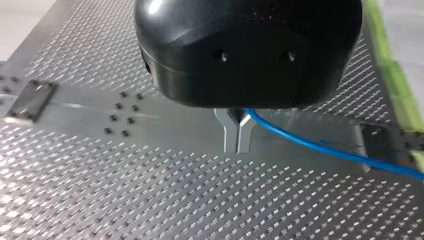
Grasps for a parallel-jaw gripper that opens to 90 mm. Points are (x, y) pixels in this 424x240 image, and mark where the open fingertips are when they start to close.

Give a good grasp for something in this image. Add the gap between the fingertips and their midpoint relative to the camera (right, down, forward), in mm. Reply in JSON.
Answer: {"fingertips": [[327, 165], [334, 146]], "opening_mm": 44, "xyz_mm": [198, 45, 521]}

